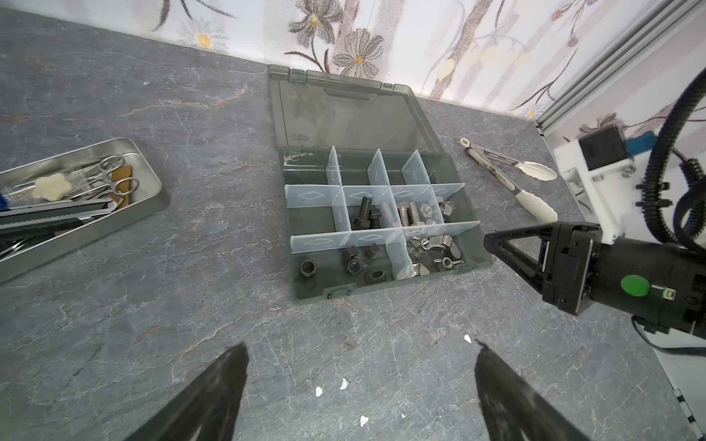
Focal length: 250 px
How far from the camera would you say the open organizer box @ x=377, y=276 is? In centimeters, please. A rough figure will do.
33
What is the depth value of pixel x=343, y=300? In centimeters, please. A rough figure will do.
32
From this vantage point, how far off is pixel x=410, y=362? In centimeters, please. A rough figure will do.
32
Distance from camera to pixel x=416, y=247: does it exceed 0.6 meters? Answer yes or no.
No
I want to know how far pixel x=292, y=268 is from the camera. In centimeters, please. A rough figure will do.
32
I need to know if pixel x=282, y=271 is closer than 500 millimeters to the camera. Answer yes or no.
Yes
